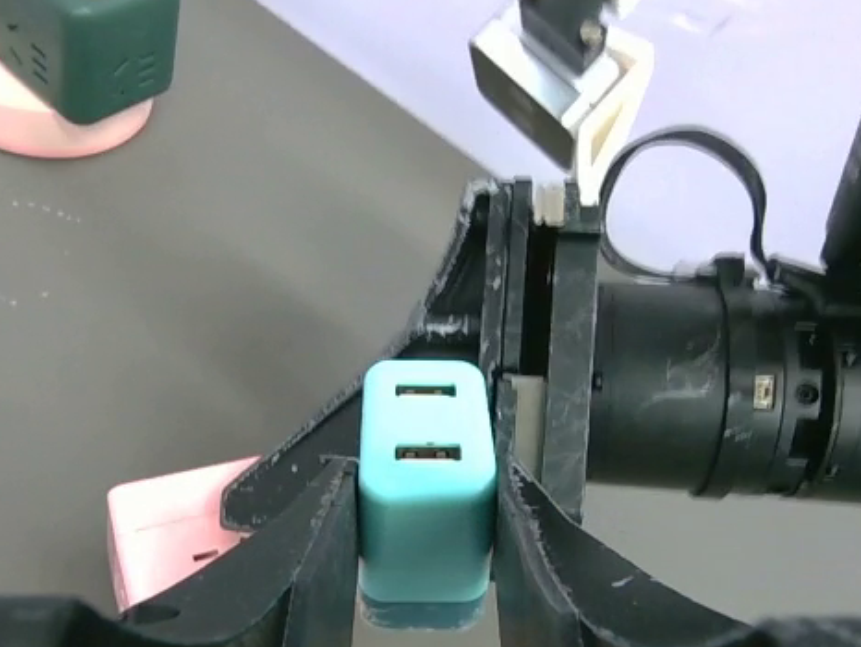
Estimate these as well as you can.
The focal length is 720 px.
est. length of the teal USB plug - 5.3 centimetres
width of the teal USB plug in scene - 2.4 centimetres
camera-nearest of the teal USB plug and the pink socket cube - the teal USB plug
